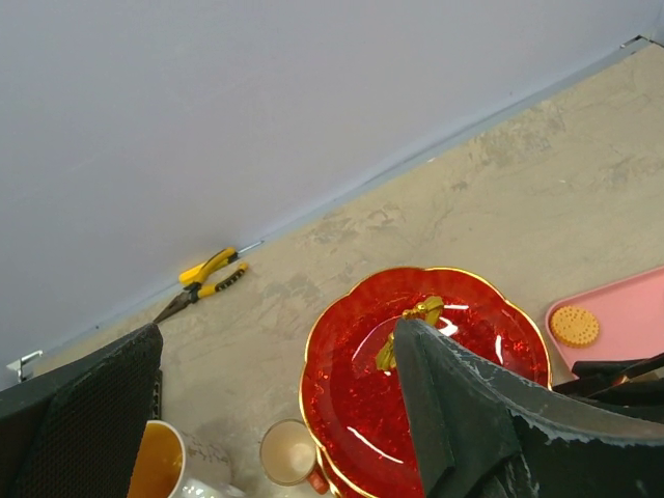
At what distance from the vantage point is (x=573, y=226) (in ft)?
1.943

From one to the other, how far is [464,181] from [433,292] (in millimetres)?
390

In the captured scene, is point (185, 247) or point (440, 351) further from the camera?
point (185, 247)

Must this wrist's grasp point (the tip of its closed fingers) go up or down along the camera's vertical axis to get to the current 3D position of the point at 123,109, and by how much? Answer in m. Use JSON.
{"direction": "up", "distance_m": 0.183}

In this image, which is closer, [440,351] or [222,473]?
[440,351]

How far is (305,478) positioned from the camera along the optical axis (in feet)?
1.574

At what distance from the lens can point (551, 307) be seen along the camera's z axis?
0.529 metres

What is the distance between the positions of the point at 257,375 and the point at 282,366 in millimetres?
35

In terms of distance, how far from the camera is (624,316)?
51.5 centimetres

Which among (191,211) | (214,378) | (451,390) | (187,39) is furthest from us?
(191,211)

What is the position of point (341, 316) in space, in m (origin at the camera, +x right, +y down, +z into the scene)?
(0.006, 0.049, 0.324)

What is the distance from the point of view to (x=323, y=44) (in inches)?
21.16

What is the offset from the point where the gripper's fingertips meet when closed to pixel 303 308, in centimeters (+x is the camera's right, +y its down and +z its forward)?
(-2.4, 5.5, 46.3)

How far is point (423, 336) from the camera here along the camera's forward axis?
0.432 ft

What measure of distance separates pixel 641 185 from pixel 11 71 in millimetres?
747

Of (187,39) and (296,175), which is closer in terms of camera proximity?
(187,39)

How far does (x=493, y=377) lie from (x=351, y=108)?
1.862 ft

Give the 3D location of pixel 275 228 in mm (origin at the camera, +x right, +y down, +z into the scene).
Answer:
(-91, -32, 703)

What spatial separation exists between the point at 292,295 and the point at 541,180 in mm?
386

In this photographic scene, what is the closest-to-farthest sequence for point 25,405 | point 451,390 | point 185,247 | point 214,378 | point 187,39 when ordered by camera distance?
point 25,405 < point 451,390 < point 187,39 < point 214,378 < point 185,247

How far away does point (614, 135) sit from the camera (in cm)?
65.6

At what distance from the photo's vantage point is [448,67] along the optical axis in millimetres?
643

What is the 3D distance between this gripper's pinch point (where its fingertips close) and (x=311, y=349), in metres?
0.175

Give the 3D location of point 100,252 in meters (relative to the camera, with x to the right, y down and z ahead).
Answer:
(-0.324, 0.005, 0.603)

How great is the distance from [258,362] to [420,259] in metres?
0.257

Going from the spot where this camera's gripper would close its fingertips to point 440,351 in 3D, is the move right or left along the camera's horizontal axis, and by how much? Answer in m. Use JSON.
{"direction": "right", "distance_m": 0.043}

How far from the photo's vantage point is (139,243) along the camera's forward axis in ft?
2.036
